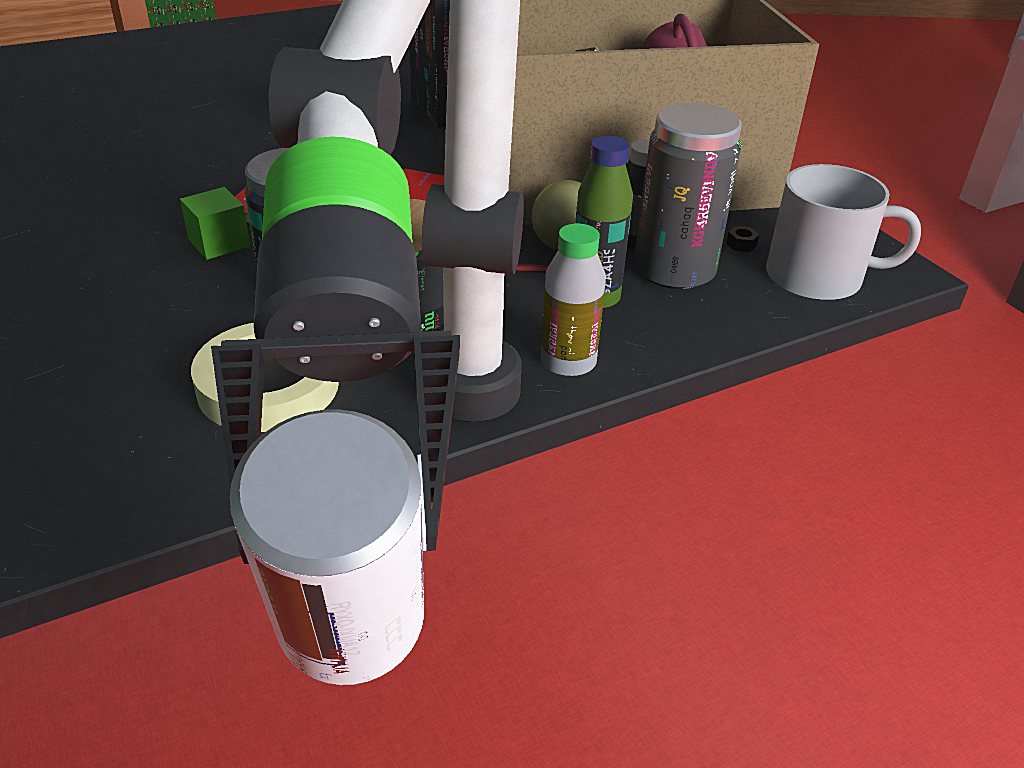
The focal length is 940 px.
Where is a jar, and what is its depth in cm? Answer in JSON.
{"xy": [687, 194], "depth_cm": 79.2}
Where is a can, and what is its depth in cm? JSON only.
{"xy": [334, 542], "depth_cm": 31.4}
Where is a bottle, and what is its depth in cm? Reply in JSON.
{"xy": [573, 303], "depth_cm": 71.1}
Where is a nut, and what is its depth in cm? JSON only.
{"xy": [742, 239], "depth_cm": 90.5}
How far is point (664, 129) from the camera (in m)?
0.778
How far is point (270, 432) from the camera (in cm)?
33.7
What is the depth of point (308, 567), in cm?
31.1
